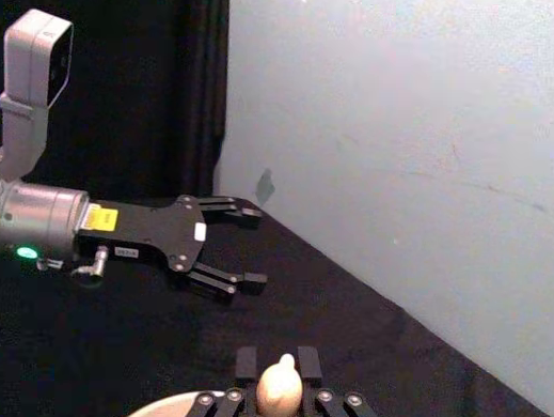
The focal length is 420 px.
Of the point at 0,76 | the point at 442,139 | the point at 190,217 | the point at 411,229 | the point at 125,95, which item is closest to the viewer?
the point at 190,217

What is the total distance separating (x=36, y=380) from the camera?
32.9 centimetres

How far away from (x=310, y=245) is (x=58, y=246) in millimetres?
442

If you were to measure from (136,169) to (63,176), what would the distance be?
15.1 centimetres

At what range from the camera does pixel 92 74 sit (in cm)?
82.5

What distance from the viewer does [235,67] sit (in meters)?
0.894

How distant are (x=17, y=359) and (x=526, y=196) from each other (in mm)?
483

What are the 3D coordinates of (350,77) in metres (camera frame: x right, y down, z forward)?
(0.102, -0.182, 0.599)

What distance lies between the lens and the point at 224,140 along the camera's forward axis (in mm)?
964

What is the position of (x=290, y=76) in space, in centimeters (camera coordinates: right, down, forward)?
(2.3, -22.2, 72.2)

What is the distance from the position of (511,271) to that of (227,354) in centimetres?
28.9

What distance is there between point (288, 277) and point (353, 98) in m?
0.263

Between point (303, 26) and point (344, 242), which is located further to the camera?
point (303, 26)

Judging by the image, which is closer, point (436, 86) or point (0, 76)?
point (436, 86)

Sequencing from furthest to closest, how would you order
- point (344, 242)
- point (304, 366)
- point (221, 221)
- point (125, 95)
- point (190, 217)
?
point (125, 95), point (344, 242), point (221, 221), point (190, 217), point (304, 366)

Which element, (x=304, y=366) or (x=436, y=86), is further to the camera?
(x=436, y=86)

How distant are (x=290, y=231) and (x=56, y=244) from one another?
1.553 ft

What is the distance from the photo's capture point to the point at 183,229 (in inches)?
13.34

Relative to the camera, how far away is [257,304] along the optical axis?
49.4 centimetres

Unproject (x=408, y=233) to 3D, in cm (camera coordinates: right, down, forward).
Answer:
(16.1, 3.1, 52.4)

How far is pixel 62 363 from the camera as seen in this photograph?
352 mm

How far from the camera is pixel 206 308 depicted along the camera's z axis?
47.1 centimetres

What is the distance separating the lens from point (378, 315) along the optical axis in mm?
505
